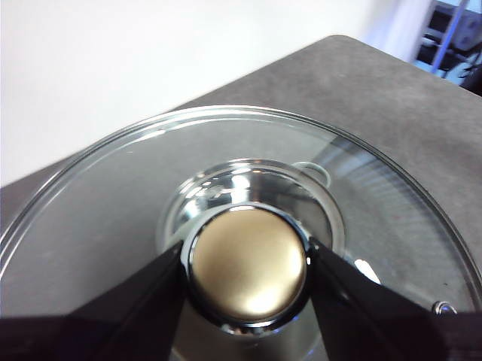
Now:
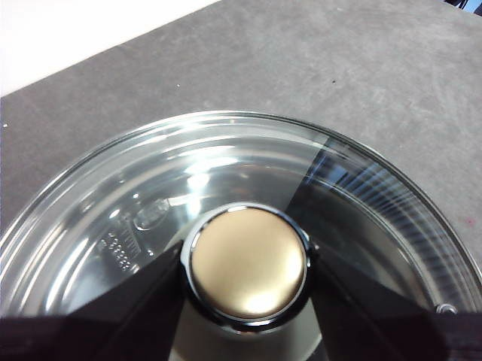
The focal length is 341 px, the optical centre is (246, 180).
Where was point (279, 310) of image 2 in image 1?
moved
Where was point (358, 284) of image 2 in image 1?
on the gripper
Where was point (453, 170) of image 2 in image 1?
hidden
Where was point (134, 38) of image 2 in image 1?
[201, 96]
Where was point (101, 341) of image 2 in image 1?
on the gripper
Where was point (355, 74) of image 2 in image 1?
[343, 121]
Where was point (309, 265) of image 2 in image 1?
moved
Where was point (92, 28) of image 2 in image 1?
[177, 91]
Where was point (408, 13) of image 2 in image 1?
[392, 78]
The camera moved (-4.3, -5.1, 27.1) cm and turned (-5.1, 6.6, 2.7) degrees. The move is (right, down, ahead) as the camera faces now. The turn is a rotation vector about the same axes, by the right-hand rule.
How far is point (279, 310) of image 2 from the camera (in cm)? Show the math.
Match in image 1: it moved, so can't triangulate
Depth ≈ 10.4 cm
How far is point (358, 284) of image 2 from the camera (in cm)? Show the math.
Match in image 1: it moves with the camera, so can't triangulate
Depth ≈ 9.2 cm
